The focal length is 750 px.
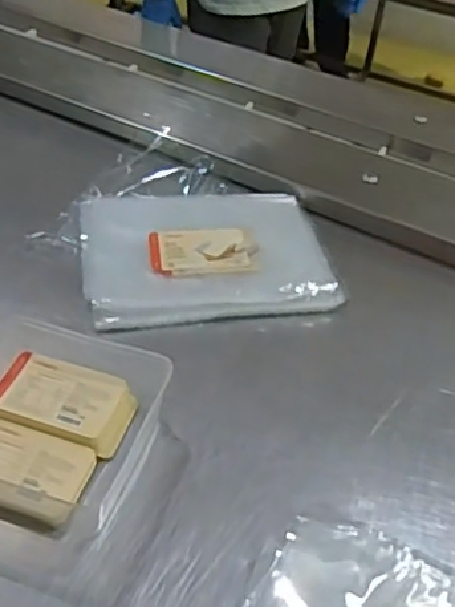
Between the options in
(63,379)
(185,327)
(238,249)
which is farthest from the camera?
(238,249)

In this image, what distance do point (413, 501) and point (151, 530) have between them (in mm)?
259

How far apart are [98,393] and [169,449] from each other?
0.316 ft

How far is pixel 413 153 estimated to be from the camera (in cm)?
129.0

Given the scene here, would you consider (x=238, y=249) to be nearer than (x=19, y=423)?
No

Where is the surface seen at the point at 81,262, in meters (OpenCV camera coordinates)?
(-0.192, -0.054, 0.975)

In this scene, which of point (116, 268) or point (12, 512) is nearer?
point (12, 512)

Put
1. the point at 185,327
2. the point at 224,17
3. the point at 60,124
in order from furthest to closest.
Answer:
the point at 224,17
the point at 60,124
the point at 185,327

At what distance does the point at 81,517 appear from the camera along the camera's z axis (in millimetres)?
707

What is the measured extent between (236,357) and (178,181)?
36.3cm

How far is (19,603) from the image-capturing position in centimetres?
64.3

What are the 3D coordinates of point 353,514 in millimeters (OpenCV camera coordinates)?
(120, 201, 734)

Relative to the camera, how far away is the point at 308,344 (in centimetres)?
89.9

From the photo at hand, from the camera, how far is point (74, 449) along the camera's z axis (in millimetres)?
752

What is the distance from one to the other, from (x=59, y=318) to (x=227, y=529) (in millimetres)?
341

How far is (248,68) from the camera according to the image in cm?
180.3

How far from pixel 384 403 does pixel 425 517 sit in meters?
0.146

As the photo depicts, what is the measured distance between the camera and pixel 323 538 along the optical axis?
66.1 centimetres

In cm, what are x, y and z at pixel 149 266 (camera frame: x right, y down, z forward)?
(-10.2, -4.9, 96.7)

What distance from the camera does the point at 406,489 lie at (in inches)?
30.36

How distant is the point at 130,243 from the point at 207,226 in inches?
4.68

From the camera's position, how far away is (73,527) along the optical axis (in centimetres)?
69.8

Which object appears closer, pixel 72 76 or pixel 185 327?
pixel 185 327
